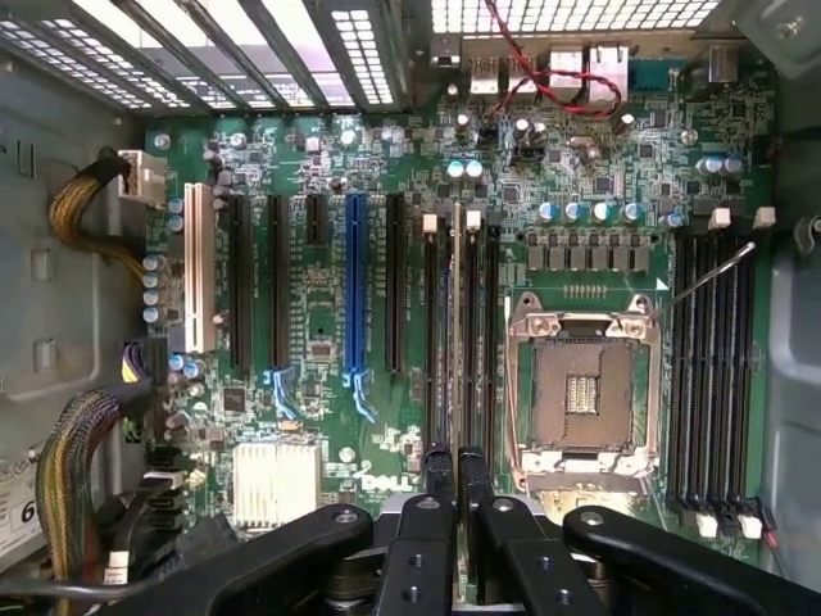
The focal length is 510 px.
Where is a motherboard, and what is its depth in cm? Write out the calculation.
Pixel: (377, 288)
Edge pixels: (145, 286), (767, 313)
Apparent span = √((767 - 145)² + (313 - 286)²) = 623 px
Real span ≈ 31.6 cm
Distance = focal length · real span / apparent span = 510 · 31.6 / 623 = 25.9 cm
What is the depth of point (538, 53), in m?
0.229
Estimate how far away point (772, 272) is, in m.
0.247
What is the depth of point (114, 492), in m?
0.266
